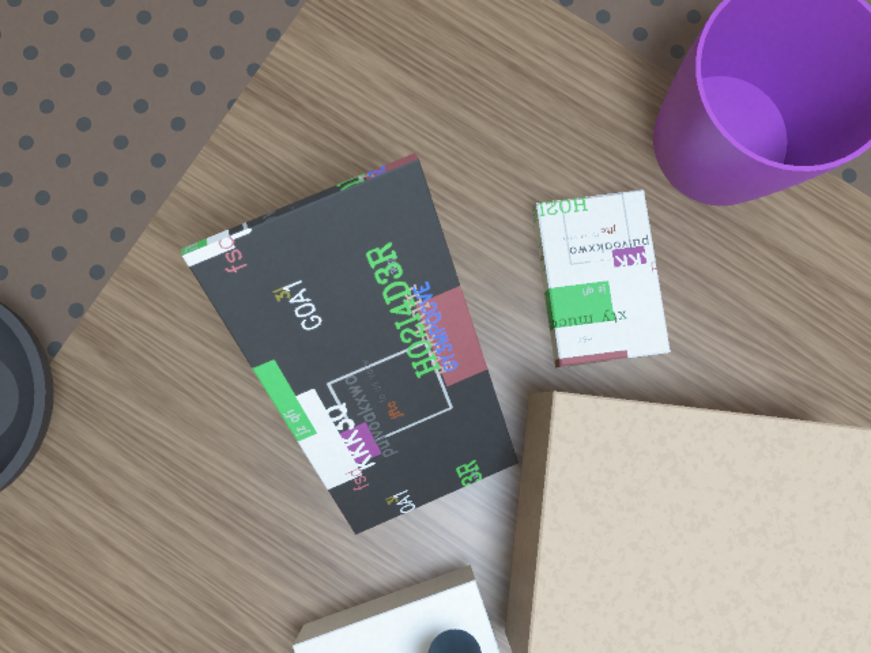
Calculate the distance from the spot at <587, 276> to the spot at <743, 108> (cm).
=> 10.2
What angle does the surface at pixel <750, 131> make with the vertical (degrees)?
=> 90
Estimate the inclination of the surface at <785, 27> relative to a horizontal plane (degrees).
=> 85
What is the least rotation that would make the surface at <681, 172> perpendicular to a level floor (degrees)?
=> 7
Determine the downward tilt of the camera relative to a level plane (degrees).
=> 84
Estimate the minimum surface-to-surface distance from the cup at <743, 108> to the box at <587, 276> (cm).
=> 1.4
